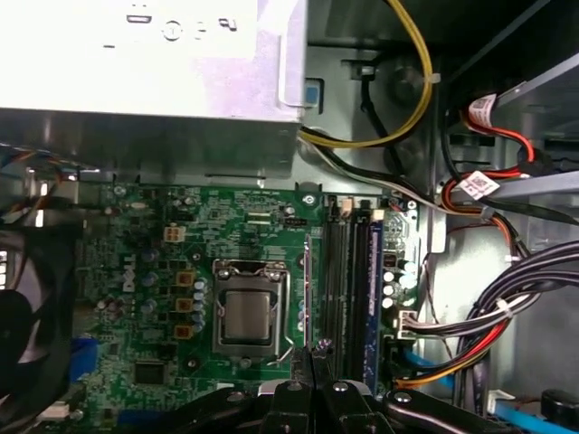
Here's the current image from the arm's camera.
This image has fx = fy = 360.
Say which is more distant from the camera: the processor socket seen at column 249, row 312 or the power supply seen at column 146, row 54. The processor socket
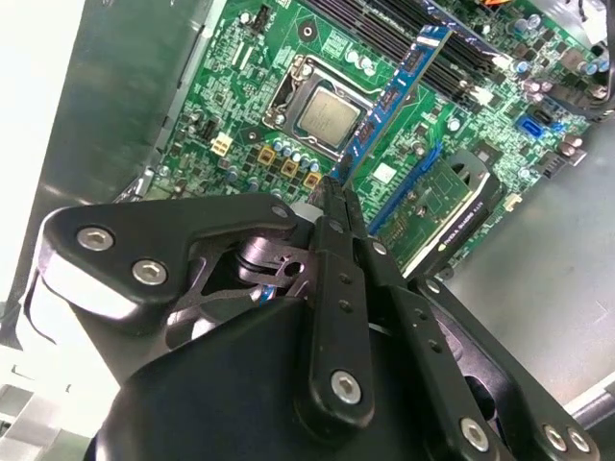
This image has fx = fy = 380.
Say which is more distant from the camera: point column 586, row 360 or point column 191, row 18. Point column 191, row 18
